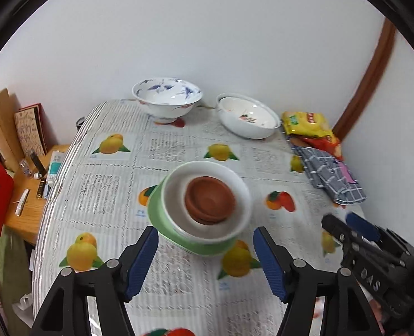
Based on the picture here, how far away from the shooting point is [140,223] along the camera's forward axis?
245 millimetres

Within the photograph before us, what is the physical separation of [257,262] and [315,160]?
33.6 centimetres

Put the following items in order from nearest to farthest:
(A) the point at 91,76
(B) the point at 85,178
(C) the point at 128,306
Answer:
(C) the point at 128,306 → (B) the point at 85,178 → (A) the point at 91,76

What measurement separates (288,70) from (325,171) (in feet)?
1.159

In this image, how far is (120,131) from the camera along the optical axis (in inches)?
14.67

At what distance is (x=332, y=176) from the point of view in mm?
371

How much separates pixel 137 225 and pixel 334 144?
2.211 feet

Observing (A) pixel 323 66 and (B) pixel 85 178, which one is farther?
(A) pixel 323 66

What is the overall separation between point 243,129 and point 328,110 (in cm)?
50.7

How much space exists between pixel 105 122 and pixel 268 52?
0.514m

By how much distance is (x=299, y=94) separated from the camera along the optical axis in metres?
0.545

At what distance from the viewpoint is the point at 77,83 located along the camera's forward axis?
0.391 metres

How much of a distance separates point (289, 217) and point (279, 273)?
297 millimetres

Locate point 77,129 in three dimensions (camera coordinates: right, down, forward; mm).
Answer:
(-397, -130, 415)

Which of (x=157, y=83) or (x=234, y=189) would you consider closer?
(x=234, y=189)

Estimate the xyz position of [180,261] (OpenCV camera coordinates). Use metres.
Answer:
(-0.039, 0.135, 0.222)

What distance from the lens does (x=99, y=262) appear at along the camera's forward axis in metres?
0.184

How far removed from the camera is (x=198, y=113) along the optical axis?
507 mm

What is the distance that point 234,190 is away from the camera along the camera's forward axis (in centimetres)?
25.4

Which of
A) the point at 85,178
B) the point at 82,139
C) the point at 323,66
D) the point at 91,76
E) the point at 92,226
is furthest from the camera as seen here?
the point at 323,66

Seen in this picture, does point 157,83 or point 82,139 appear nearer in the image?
point 82,139

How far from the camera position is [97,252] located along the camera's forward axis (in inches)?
7.62

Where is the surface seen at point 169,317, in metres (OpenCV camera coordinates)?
(-0.050, 0.197, 0.160)
